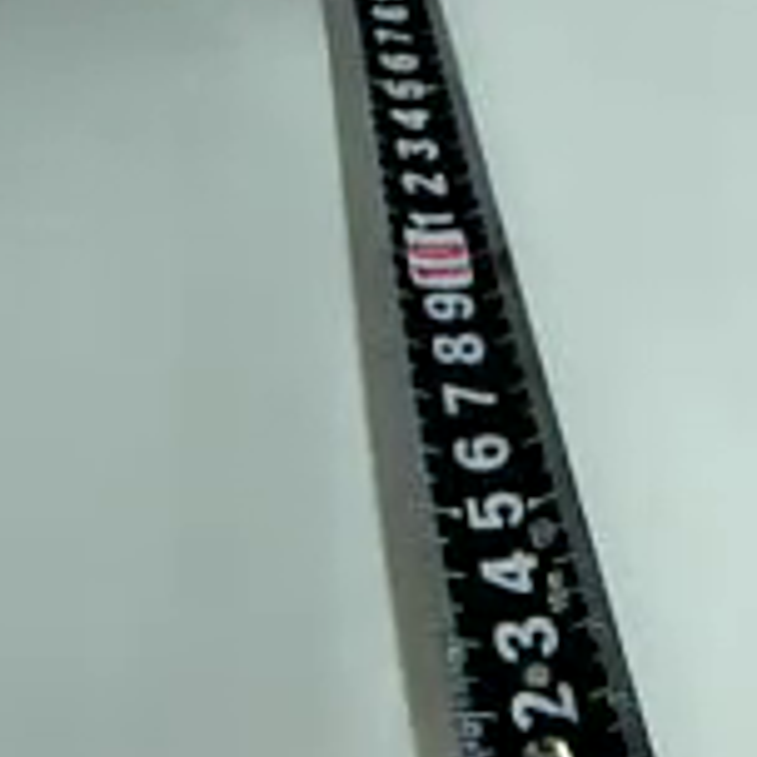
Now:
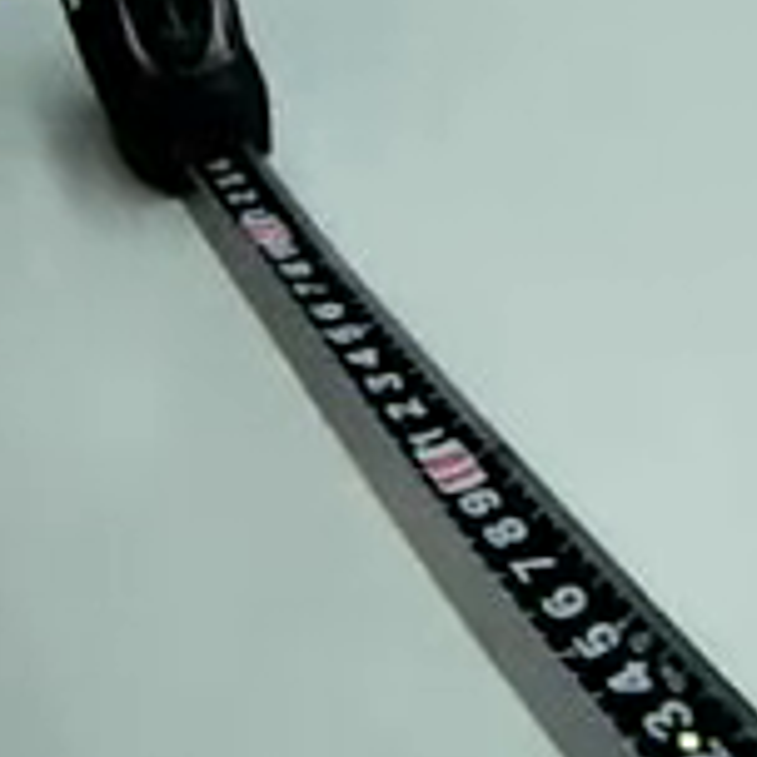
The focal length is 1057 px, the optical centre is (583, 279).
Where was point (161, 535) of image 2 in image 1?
[141, 344]
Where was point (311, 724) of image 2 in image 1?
[198, 627]
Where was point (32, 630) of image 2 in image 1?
out of view
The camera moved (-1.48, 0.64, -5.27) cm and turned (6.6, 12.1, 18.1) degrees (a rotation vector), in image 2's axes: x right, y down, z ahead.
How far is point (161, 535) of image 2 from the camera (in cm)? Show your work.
Same point in image 1: (141, 344)
Lens distortion: too large to triangulate
Depth by eye ~ 21.1 cm
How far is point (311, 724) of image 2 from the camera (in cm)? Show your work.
Same point in image 1: (198, 627)
Lens distortion: too large to triangulate
Depth by eye ~ 17.9 cm
